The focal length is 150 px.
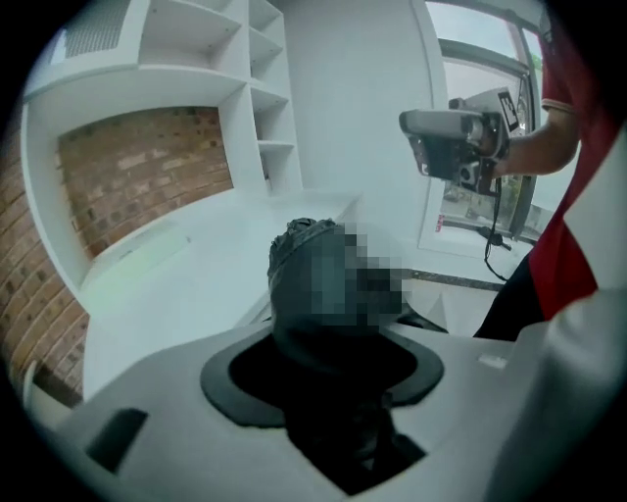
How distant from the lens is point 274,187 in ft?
2.870

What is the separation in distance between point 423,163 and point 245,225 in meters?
0.432

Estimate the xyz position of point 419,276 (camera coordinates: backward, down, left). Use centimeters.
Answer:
(-107.7, 22.3, -86.2)

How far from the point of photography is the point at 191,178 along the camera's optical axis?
522 mm

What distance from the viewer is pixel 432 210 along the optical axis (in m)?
0.822

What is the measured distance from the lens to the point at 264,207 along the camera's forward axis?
0.533 m

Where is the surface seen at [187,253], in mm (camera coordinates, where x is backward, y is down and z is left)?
(-299, 8, 319)

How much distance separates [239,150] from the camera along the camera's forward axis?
0.531m

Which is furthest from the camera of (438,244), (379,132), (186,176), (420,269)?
(420,269)

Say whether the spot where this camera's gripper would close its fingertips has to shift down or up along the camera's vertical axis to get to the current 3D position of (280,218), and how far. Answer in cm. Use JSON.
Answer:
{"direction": "up", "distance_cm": 15.0}

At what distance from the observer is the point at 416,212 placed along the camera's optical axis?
0.874 meters

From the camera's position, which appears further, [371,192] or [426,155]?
[371,192]

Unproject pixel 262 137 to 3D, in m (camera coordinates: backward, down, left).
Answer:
(-0.730, -0.673, 0.324)

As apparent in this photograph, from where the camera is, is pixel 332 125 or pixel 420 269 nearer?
pixel 332 125

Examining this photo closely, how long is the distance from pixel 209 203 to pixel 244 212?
0.230 m

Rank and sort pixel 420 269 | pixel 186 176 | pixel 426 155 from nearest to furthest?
pixel 426 155
pixel 186 176
pixel 420 269

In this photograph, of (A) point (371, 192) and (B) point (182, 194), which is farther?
(A) point (371, 192)

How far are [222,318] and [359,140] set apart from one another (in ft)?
3.543

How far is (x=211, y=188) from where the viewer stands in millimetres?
624

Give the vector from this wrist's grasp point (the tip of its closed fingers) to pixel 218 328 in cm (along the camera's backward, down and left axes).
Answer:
(-4.1, 4.4, 12.8)

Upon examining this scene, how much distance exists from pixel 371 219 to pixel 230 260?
98.9cm

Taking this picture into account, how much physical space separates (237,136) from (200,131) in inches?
8.85

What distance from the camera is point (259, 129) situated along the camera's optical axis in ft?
2.310

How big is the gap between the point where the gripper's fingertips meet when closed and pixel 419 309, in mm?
1128

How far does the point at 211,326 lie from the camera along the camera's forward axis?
15.3cm

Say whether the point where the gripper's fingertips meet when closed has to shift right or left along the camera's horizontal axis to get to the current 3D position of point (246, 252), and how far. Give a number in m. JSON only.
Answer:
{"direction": "left", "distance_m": 0.152}

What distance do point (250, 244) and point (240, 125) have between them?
55.0cm
